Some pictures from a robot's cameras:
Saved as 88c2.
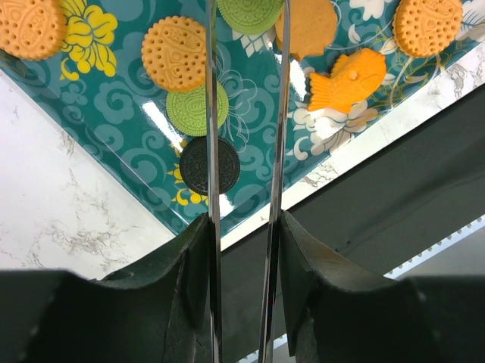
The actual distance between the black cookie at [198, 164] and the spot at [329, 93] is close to 109mm.
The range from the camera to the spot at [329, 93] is 216mm.
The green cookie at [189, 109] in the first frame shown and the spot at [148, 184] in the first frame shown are 71mm apart.
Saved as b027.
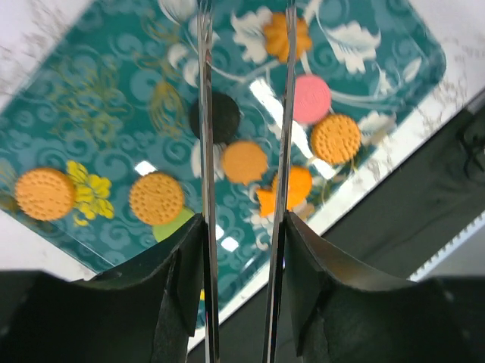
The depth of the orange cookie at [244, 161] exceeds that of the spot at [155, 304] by 204mm.
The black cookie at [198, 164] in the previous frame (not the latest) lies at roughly 222mm from the camera.
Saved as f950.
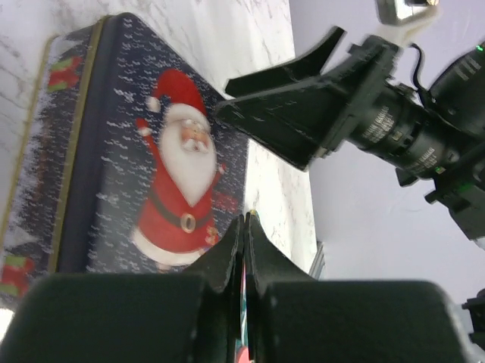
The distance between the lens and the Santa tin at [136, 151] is 161mm.
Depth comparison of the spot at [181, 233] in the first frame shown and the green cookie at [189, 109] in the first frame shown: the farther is the green cookie at [189, 109] in the first frame shown.
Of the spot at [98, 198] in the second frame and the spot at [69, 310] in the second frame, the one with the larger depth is the spot at [98, 198] in the second frame.
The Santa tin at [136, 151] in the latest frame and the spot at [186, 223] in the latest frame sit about 62mm from each other.
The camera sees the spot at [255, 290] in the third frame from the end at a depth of 284mm.
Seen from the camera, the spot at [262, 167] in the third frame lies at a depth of 483mm.
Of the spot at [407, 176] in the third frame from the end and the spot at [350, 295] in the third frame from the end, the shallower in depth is the spot at [350, 295] in the third frame from the end.
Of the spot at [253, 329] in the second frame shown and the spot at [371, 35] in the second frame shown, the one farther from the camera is the spot at [253, 329] in the second frame shown.
